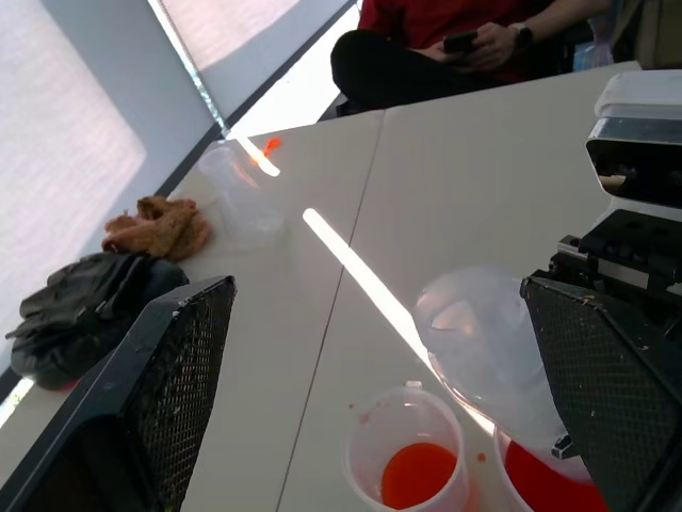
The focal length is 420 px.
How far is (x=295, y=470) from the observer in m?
0.36

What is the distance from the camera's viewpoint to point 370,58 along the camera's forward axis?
944mm

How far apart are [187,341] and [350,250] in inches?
19.06

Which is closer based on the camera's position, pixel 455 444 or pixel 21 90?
pixel 455 444

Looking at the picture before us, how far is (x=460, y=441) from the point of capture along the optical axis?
0.821 ft

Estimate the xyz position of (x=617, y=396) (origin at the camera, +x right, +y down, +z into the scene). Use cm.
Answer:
(4.6, 2.3, 7.0)

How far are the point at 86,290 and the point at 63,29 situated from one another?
0.66 metres

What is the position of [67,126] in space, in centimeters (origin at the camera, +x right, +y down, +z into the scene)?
(-56.2, -27.0, 85.8)

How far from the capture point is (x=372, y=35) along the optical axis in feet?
3.07

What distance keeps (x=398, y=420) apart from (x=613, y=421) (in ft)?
0.78

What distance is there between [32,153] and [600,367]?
38.76 inches

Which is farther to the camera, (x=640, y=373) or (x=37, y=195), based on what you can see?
(x=37, y=195)

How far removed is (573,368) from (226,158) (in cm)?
54.4

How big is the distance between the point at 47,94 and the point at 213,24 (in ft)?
1.96

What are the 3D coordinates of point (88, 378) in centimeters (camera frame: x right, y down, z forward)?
(-3.7, 1.8, 6.1)

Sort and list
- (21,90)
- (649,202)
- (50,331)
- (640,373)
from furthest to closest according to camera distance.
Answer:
(21,90)
(50,331)
(649,202)
(640,373)

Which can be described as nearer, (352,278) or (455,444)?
(455,444)

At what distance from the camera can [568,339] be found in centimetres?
8.5

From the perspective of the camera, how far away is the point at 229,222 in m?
0.61

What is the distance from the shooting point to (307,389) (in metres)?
0.42

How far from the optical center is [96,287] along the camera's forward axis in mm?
513

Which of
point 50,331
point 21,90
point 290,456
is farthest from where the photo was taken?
point 21,90

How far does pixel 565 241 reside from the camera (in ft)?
0.61
